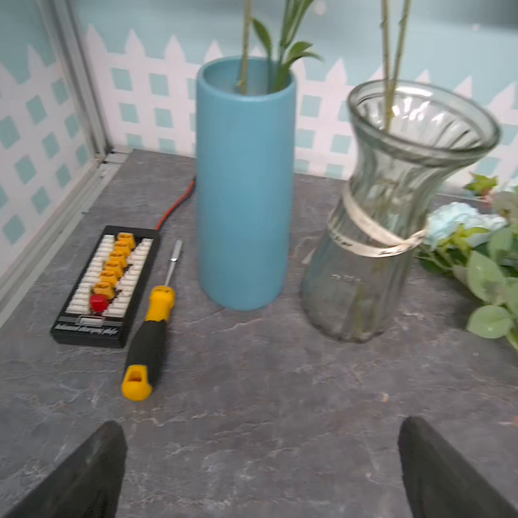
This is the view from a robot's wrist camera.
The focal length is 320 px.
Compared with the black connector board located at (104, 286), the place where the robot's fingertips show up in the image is lower.
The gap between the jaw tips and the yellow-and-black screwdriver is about 22.7 cm.
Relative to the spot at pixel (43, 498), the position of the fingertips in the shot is higher.
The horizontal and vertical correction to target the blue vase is 1.2 cm to the left and 2.2 cm up.
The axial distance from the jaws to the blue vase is 17.7 cm.
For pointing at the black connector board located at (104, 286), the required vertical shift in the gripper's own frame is down.
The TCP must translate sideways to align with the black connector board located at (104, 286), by 16.1 cm to the left.
